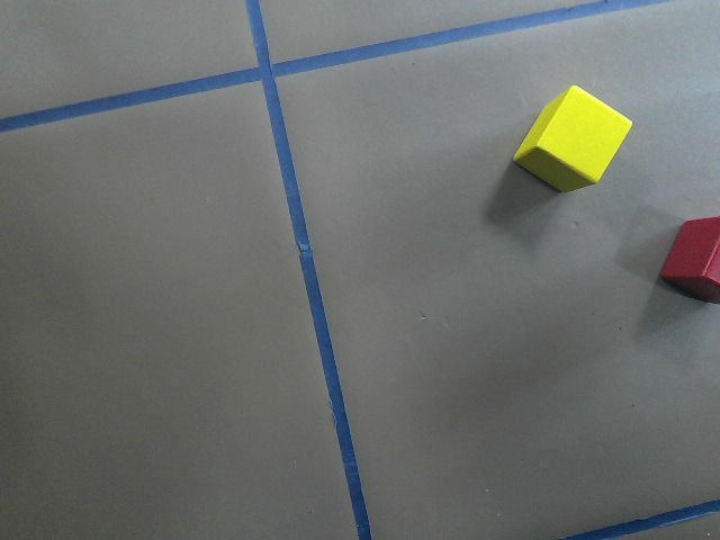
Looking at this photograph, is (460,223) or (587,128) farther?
(460,223)

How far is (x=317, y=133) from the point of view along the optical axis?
0.39 m

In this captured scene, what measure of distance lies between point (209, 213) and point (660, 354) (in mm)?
360

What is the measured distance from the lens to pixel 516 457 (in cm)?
39.8

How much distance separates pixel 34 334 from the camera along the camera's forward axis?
1.258 feet

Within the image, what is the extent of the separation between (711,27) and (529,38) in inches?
5.71

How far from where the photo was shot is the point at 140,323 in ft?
1.27

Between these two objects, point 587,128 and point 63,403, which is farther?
point 63,403

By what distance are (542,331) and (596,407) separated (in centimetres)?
7.2

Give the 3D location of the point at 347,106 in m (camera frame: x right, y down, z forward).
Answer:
(-0.010, -0.125, 0.392)

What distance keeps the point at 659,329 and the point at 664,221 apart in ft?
0.27

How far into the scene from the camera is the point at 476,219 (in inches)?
15.61

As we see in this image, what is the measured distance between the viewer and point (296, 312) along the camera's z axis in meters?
0.39

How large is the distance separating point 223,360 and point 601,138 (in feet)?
1.01

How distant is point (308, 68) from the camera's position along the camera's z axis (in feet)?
1.28

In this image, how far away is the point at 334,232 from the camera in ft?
1.29

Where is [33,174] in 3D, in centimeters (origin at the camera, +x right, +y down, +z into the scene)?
(-24.0, -7.2, 38.3)

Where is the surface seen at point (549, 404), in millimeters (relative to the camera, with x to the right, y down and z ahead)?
(144, 100, 399)

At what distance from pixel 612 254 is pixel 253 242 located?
0.27 meters

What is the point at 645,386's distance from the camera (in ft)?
1.32
